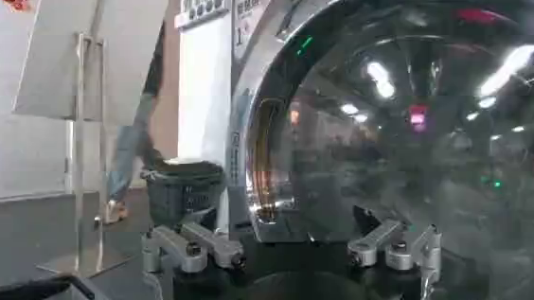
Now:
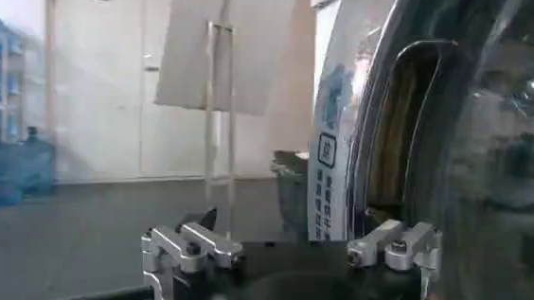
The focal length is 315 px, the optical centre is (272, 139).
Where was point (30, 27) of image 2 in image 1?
out of view
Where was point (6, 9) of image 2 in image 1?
out of view
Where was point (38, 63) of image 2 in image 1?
out of view
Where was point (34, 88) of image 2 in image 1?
out of view
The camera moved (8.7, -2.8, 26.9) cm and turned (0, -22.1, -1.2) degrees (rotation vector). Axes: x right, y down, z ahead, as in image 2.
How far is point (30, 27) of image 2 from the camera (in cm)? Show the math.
Same point in image 1: out of view, so can't triangulate
Depth ~ 200.0 cm
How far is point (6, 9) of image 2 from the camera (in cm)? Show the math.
Same point in image 1: out of view, so can't triangulate
Depth ~ 193.8 cm
